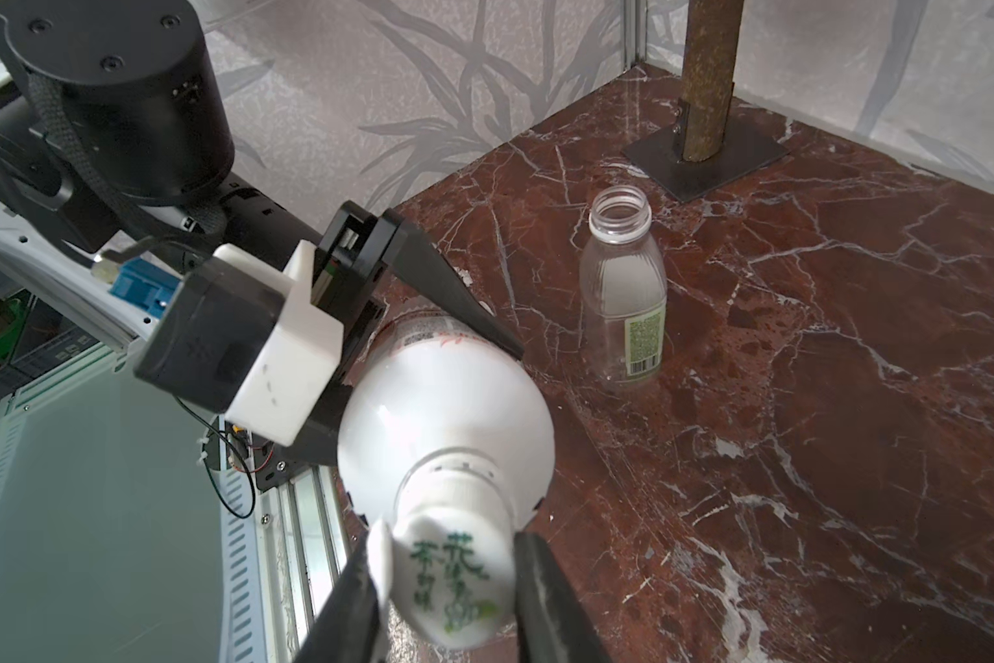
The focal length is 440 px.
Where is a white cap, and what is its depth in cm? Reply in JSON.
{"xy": [451, 530], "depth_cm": 8.2}
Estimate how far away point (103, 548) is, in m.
0.506
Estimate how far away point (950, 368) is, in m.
0.353
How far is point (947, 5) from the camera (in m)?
0.426
